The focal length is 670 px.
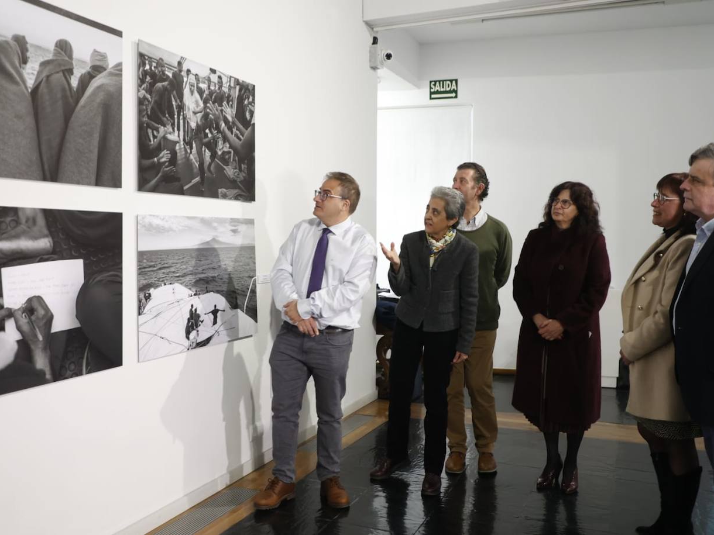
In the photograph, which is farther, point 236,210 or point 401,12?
point 401,12

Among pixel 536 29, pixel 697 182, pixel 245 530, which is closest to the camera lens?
pixel 697 182

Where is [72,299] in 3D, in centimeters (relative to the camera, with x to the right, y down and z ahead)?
(-108, 12, 251)

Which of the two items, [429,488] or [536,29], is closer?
[429,488]

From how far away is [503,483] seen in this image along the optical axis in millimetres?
3602

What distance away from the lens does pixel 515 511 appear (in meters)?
3.22

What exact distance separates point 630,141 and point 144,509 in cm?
546

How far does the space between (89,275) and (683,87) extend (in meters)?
5.76

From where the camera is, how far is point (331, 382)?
3.29 meters

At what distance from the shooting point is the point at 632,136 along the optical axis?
251 inches

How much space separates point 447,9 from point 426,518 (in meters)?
3.58

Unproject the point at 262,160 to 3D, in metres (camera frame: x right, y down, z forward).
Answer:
(-0.54, -0.61, 3.80)

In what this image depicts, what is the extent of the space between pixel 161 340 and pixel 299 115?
6.02 feet

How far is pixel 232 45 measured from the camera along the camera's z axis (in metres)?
3.49

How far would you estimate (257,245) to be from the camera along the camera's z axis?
375cm

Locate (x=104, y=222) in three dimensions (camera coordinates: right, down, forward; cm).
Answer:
(-101, -18, 266)

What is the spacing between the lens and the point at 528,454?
410 centimetres

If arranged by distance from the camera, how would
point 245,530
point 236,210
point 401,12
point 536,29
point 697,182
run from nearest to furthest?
point 697,182 → point 245,530 → point 236,210 → point 401,12 → point 536,29

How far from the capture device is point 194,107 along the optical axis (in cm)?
319

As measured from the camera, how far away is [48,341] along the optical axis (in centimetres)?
241

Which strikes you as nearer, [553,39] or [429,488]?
[429,488]

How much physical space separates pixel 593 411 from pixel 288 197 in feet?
6.94

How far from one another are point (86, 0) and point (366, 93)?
9.88 ft
